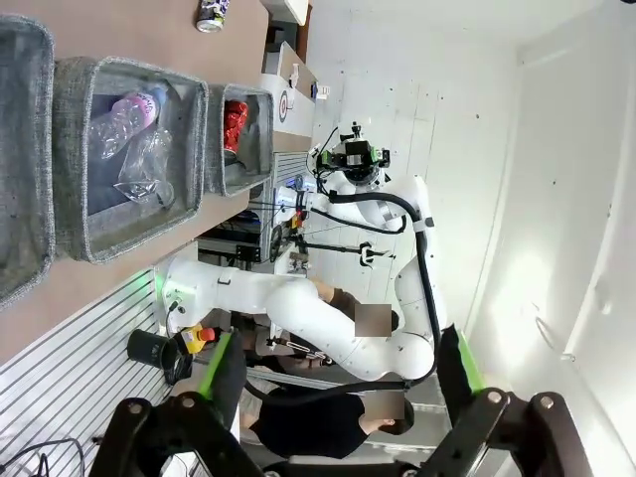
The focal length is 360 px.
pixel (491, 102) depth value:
323 centimeters
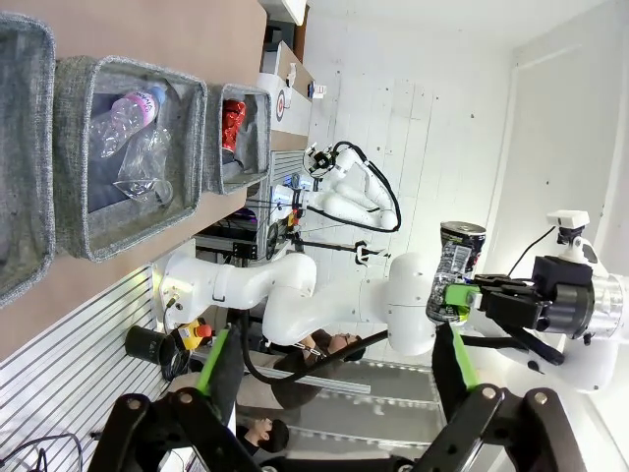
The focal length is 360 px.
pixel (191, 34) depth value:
55 centimeters
